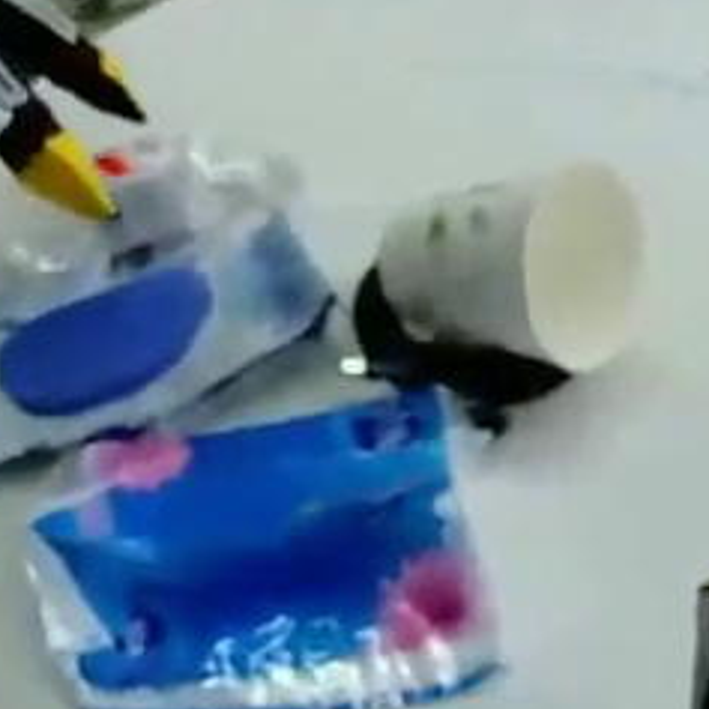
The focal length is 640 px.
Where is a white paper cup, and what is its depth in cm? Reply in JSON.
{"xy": [525, 267], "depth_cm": 17.6}
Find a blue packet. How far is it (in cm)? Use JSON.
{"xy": [261, 572], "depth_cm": 17.4}
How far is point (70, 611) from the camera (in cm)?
16.6
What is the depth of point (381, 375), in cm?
24.0
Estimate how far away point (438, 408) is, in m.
0.211
